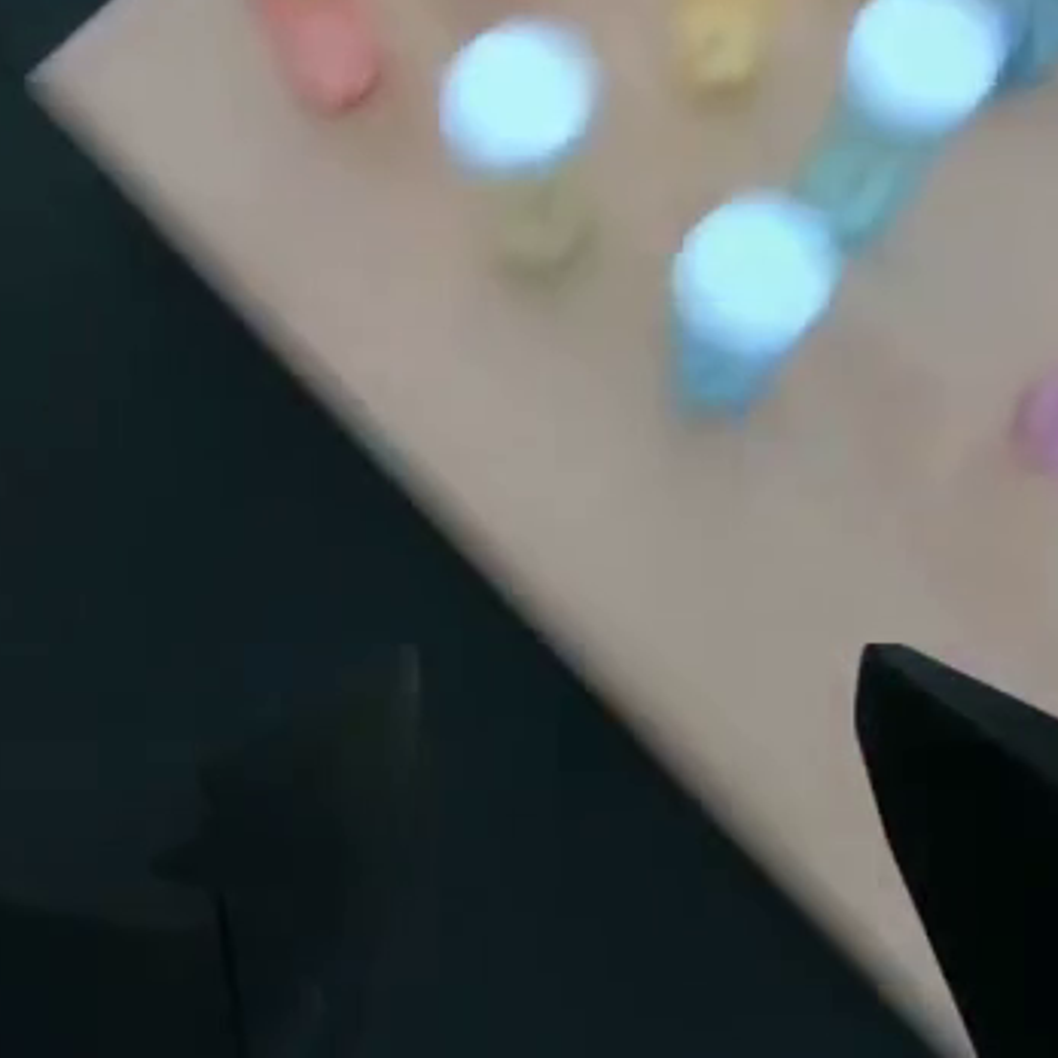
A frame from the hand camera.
### If a cursor moved straight across the picture from left to right, would it pass the white cap near <519, 83> before the white-capped bottle near <925, 38>?
Yes.

### Moving a pointer leftward across the image, is the white-capped bottle near <925, 38> reached after the white cap near <519, 83>?
No.

